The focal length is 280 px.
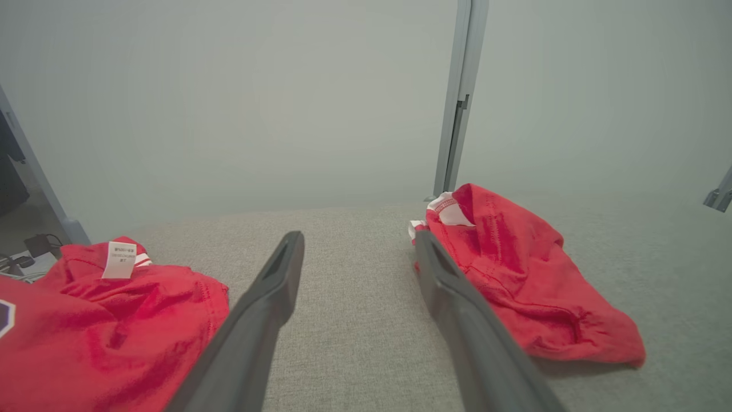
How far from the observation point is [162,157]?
653mm

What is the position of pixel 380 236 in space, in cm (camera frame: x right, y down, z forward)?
(1.9, 2.4, 37.6)

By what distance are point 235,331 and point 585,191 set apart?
105.6 cm

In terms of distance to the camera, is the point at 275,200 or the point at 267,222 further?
the point at 275,200

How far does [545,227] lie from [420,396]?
193 mm

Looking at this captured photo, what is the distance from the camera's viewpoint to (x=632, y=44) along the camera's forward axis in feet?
2.141

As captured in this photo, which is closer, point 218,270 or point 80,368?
point 80,368

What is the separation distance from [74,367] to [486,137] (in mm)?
825

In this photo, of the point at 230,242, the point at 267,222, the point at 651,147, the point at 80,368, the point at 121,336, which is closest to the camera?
the point at 80,368

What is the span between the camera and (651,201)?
489 millimetres

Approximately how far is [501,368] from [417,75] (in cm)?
68.9

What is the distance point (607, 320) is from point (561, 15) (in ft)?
2.378

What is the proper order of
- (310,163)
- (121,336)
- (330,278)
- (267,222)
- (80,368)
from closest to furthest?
(80,368)
(121,336)
(330,278)
(267,222)
(310,163)

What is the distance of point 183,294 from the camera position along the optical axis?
245 millimetres

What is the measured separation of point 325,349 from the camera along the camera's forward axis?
22.7 cm

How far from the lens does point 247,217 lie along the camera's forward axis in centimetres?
44.4

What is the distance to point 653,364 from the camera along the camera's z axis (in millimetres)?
212

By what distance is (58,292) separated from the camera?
195 millimetres

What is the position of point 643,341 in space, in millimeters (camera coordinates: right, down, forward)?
(238, 106, 229)

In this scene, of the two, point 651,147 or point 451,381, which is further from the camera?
point 651,147

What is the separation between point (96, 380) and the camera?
0.155m

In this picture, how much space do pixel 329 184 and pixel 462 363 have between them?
0.699 metres

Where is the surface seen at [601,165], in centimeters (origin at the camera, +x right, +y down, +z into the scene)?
(70.1, -15.9, 81.6)
